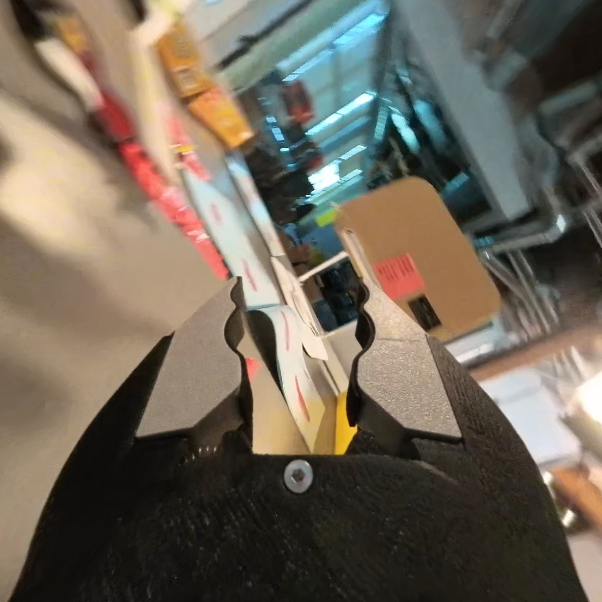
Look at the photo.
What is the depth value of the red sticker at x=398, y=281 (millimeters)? 504 millimeters
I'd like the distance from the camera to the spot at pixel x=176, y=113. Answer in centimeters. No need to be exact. 38 centimeters
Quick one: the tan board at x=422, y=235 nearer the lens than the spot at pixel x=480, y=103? yep
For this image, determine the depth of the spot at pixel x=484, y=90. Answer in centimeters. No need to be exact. 243 centimeters
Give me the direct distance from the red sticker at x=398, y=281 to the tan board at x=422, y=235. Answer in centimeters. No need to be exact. 12 centimeters
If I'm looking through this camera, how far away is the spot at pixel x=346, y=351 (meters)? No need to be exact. 4.21 meters
